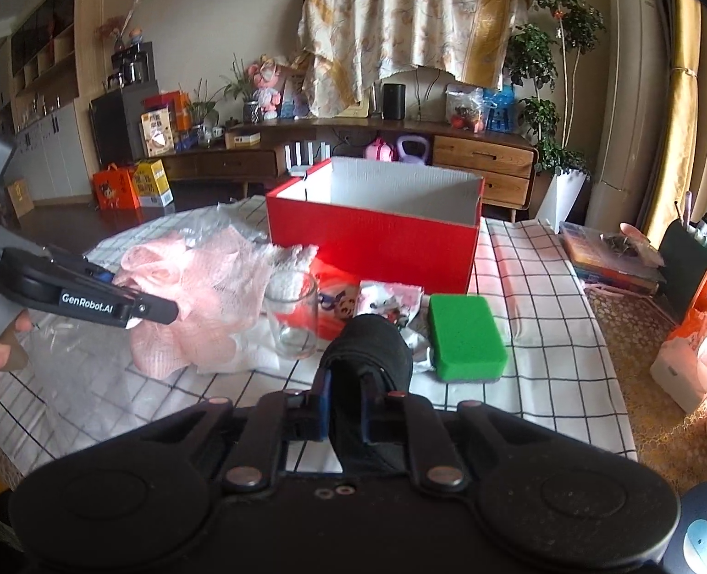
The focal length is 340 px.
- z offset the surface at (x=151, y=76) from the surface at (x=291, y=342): 1.50 m
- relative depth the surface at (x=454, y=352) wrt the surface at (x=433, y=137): -1.21 m
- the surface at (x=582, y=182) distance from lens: 1.44 m
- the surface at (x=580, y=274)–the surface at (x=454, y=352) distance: 0.33 m
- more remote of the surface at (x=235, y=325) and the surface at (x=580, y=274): the surface at (x=580, y=274)
